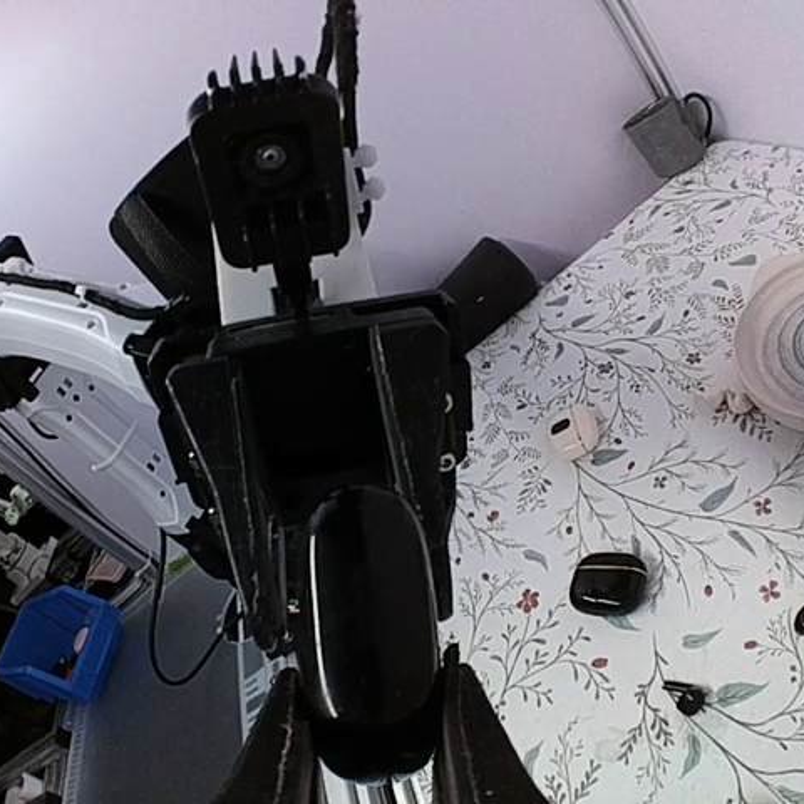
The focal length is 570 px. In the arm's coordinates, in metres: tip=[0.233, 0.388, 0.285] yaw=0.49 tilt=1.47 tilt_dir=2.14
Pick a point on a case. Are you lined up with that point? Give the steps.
Case: pixel (371, 637)
Spot straight below the gripper: below the image
Offset right in the image ≈ 0.013 m
Offset up in the image ≈ -0.003 m
Image right, in the arm's axes = (cos(yaw), sin(yaw)) = (cos(0.49), sin(0.49)) = (0.882, 0.471)
Image up, in the arm's axes = (-sin(yaw), cos(yaw)) = (-0.471, 0.882)
Move = offset right · image right + offset up · image up = 0.013 · (0.882, 0.471) + (-0.003) · (-0.471, 0.882) = (0.013, 0.003) m
Goal = tip + move = (0.233, 0.388) + (0.013, 0.003) = (0.246, 0.391) m
Distance to move = √(0.013² + 0.003²) = 0.013 m
Lined up (within 0.02 m)? 0.013 < 0.02, so yes
